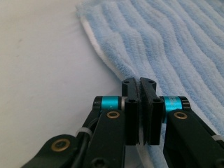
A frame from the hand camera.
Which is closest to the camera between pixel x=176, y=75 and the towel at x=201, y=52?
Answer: pixel x=176, y=75
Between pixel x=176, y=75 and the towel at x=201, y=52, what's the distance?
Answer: 2.0 inches
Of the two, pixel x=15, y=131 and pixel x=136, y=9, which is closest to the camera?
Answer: pixel x=15, y=131
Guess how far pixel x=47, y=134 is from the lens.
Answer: 4.0 inches
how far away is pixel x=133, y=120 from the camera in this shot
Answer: 3.1 inches
